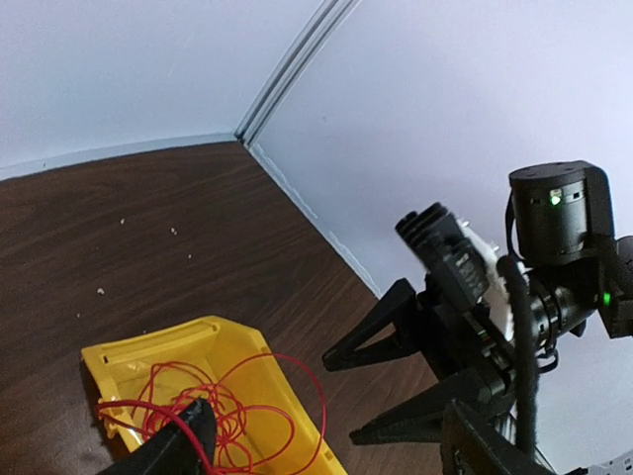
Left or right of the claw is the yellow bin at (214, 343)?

Left.

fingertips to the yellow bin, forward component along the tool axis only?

Approximately 14.0cm.

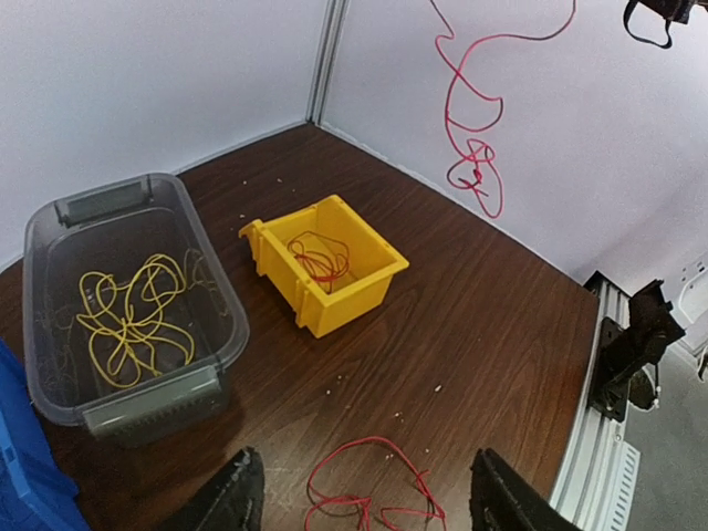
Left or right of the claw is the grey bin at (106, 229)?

Left.

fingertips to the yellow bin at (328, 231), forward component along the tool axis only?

Approximately 41.4cm.

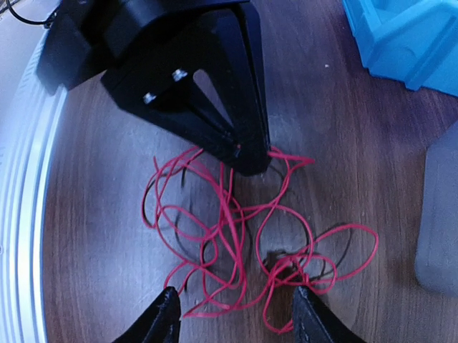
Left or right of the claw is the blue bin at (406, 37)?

Right.

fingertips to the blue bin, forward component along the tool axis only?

Approximately 11.0cm.

